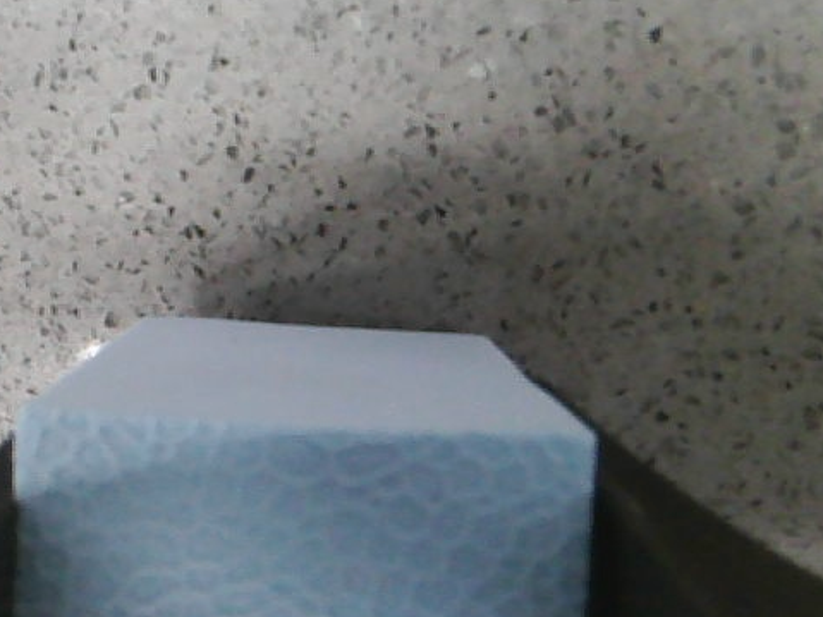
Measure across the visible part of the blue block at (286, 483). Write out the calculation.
Actual size ≈ 5.9 cm
Edge pixels: (16, 483), (593, 483)
Size in pixels = 593 − 16 = 577 px
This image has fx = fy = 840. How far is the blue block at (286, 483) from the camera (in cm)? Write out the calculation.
Depth = focal length × actual size ÷ size in pixels = 840 × 5.9 ÷ 577 = 8.6 cm
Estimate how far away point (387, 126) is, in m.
0.150
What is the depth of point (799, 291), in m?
0.140
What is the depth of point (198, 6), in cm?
15.5
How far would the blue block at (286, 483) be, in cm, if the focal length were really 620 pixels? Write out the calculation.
Depth = focal length × actual size ÷ size in pixels = 620 × 5.9 ÷ 577 = 6.3 cm
